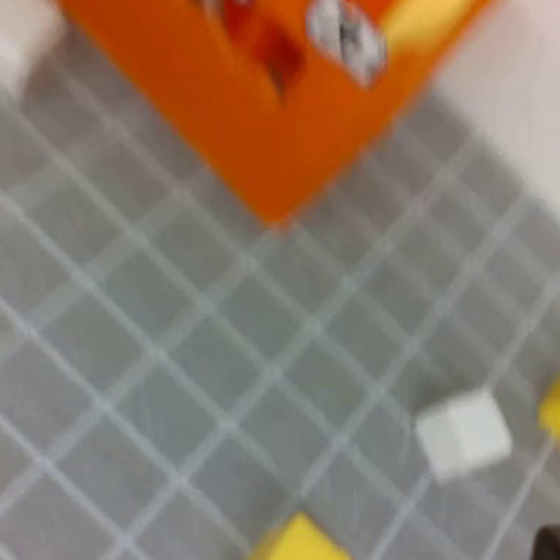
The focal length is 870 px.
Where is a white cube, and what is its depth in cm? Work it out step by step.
Position in the image: (462, 431)
Opposite edges: (423, 452), (503, 417)
Size in the image = √((503 − 423)² + (452 − 417)²) = 87 px
Real size ≈ 4.5 cm
Depth = focal length × real size ÷ size in the image = 870 × 4.5 ÷ 87 = 45.0 cm
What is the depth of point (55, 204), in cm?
42.8
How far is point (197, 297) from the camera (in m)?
0.444
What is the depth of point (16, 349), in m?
0.394
